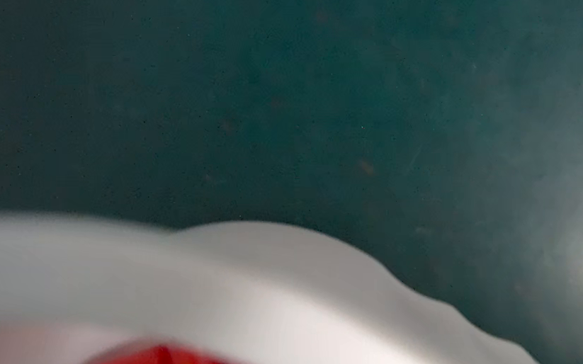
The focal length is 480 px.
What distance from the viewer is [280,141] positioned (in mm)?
95

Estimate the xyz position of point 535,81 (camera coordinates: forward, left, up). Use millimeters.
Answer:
(84, -45, 18)

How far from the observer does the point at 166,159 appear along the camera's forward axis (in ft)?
0.326

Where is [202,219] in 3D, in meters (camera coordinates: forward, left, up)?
(0.099, 0.016, -0.007)

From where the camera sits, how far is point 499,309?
89 millimetres

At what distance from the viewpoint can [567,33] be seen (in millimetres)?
82

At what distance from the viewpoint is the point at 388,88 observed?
90 mm

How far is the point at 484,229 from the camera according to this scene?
88 millimetres

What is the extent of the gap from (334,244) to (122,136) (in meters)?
0.042

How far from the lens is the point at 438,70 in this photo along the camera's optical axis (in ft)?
0.288

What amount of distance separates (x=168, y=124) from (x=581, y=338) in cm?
9.1

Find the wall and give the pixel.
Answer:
[337,336]

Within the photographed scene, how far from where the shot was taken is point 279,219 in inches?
3.78

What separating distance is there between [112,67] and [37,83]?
13 mm

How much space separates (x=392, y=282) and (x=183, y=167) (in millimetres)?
44
